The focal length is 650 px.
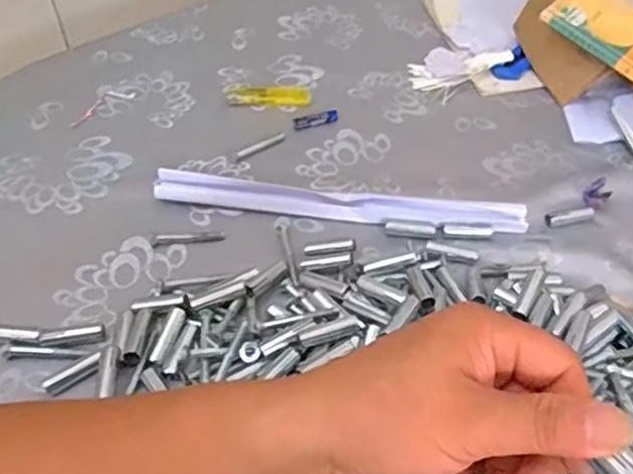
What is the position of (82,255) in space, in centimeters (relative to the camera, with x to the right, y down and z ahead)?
(-17.3, 1.4, 49.2)

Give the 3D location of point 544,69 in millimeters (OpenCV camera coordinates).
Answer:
(230, -170, 644)

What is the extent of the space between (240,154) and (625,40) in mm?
380

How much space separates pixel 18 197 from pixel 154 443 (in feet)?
1.10

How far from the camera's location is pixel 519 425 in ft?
0.79

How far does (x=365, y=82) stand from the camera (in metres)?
0.65

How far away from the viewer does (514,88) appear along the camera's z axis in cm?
64.2

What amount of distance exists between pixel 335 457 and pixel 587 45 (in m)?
0.48

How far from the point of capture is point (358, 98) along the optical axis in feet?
2.08

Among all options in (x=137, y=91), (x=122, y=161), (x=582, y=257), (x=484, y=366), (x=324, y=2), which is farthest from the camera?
(x=324, y=2)

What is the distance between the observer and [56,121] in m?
0.59

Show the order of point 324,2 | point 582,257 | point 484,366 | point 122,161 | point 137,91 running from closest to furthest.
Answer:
point 484,366 < point 582,257 < point 122,161 < point 137,91 < point 324,2

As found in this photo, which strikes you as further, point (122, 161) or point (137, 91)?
point (137, 91)

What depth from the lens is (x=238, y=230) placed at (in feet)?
1.68

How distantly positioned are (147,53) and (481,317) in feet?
1.69

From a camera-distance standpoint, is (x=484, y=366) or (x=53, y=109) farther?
(x=53, y=109)

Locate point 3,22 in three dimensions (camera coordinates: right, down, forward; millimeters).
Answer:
(-551, -378, 1187)

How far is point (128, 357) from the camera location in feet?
1.39

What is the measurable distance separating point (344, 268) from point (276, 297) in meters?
0.06

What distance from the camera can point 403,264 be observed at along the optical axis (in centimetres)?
47.2

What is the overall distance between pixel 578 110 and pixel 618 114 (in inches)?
1.61

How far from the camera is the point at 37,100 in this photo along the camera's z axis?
612 millimetres

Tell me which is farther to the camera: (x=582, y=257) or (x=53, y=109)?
(x=53, y=109)
